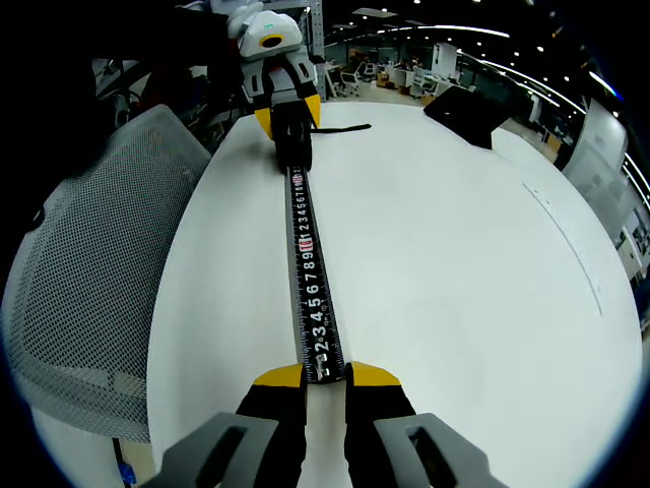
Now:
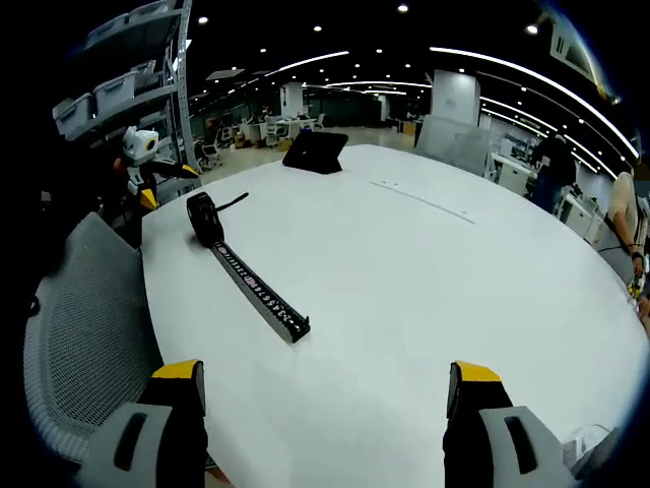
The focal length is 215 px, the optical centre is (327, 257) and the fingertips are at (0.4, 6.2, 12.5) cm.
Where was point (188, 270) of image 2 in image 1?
[249, 194]
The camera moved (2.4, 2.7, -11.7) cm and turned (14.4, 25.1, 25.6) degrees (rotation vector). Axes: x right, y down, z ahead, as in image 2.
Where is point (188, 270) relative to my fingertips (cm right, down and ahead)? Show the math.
Same point in image 1: (249, 194)
Lens distortion: too large to triangulate
Estimated depth ≈ 27.8 cm
Right of the camera ≈ -21.1 cm
Down from the camera ≈ 2.1 cm
From the fingertips = (right, down, depth) - fingertips = (-21.1, 2.1, 27.8) - (0.4, 6.2, 12.5) = (-21.5, -4.1, 15.3) cm
Between the fingers? no
